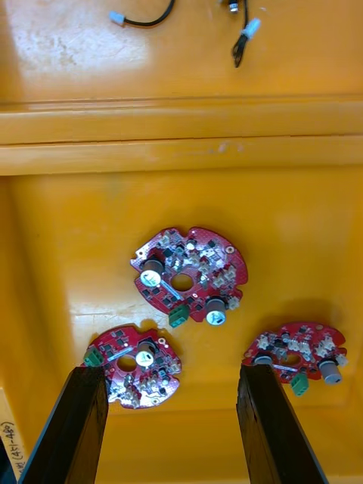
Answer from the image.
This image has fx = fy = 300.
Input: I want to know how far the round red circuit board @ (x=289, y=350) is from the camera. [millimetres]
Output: 269mm
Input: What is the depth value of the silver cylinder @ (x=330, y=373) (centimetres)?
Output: 26.8cm
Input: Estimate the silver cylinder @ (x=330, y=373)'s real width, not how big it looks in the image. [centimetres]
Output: 1.6cm
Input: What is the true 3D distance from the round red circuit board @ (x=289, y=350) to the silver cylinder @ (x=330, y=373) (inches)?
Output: 1.7in
